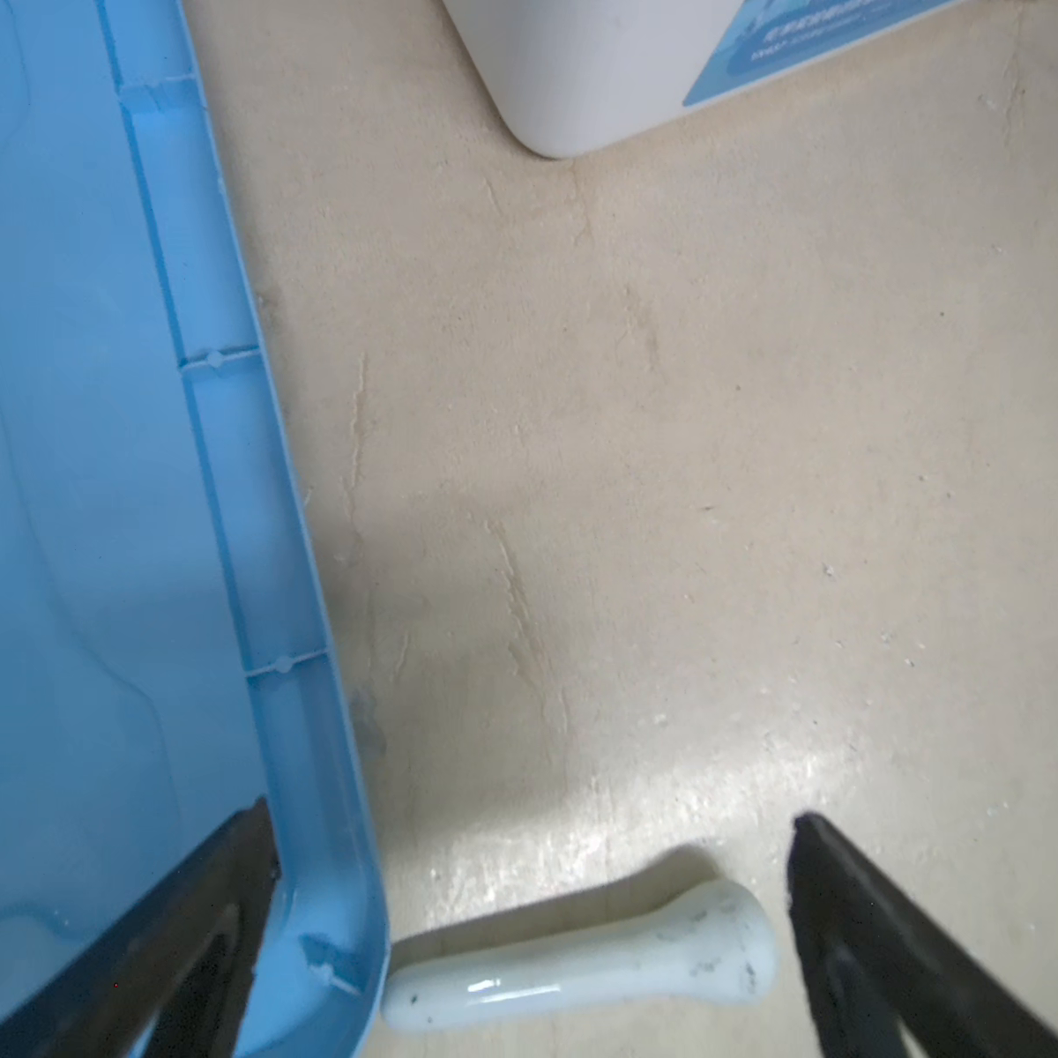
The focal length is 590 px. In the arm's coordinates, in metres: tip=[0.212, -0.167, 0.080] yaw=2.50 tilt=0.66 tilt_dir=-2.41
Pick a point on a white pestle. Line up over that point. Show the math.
White pestle: pixel (700, 949)
Going straight down, the gripper lands at: (485, 759)
Error right in the picture: about 0.052 m
Error up in the picture: about -0.040 m
Picture right, in the arm's axes = (cos(yaw), sin(yaw)) = (cos(2.50), sin(2.50)) = (-0.801, 0.598)
Picture up, in the arm's axes = (-sin(yaw), cos(yaw)) = (-0.598, -0.801)
Move = error right * picture right + error up * picture up = 0.052 * (-0.801, 0.598) + (-0.040) * (-0.598, -0.801) = (-0.018, 0.063) m
Target = tip + move = (0.212, -0.167) + (-0.018, 0.063) = (0.194, -0.104) m
Distance to move = sqrt((-0.018)^2 + 0.063^2) = 0.066 m
Lined up already (within 0.02 m)? 0.066 >= 0.02, so no
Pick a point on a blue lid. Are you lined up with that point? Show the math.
Blue lid: pixel (25, 648)
Going straight down, the gripper lands at: (485, 759)
Error right in the picture: about -0.111 m
Error up in the picture: about 0.028 m
Picture right, in the arm's axes = (cos(yaw), sin(yaw)) = (cos(2.50), sin(2.50)) = (-0.801, 0.598)
Picture up, in the arm's axes = (-sin(yaw), cos(yaw)) = (-0.598, -0.801)
Move = error right * picture right + error up * picture up = -0.111 * (-0.801, 0.598) + 0.028 * (-0.598, -0.801) = (0.072, -0.089) m
Target = tip + move = (0.212, -0.167) + (0.072, -0.089) = (0.284, -0.256) m
Distance to move = sqrt(0.072^2 + (-0.089)^2) = 0.114 m
Lined up (within 0.02 m)? 0.114 >= 0.02, so no
